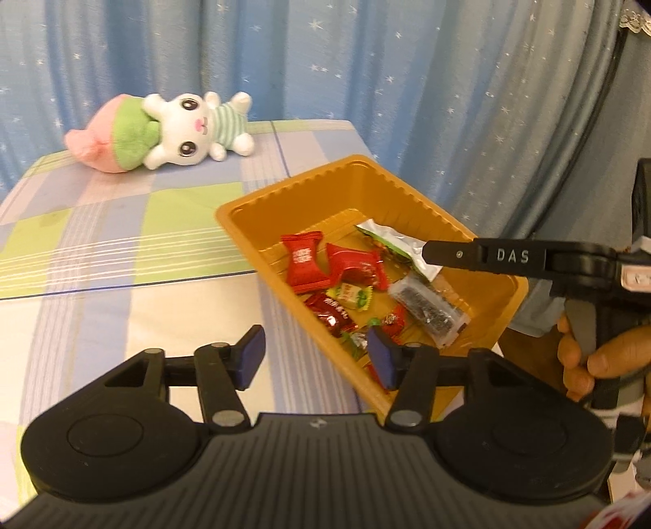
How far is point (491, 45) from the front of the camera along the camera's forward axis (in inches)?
22.63

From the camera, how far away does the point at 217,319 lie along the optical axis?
289mm

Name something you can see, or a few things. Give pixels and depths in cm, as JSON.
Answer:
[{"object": "ribbed orange plastic tray", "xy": [411, 200], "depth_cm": 34.4}, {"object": "checked pastel tablecloth", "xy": [121, 252], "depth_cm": 33.0}]

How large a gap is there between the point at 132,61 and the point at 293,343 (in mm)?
728

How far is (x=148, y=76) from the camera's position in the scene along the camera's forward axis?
555mm

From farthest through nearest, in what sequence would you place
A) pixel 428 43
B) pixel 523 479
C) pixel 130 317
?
pixel 428 43 > pixel 130 317 > pixel 523 479

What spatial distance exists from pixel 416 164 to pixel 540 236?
0.647 metres

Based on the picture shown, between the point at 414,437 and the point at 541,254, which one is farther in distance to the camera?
the point at 541,254

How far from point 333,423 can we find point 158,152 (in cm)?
49.3

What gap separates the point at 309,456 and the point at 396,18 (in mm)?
816

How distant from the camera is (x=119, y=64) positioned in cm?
49.5

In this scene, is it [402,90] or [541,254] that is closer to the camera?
[541,254]

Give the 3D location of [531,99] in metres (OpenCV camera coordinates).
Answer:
(0.722, -0.535, 0.734)

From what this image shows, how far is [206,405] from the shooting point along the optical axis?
0.210 feet

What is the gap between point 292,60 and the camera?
1.859 ft

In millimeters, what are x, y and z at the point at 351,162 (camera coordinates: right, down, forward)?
(43, -122, 376)

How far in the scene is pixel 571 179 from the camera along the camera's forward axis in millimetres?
787

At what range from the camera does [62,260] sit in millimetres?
309
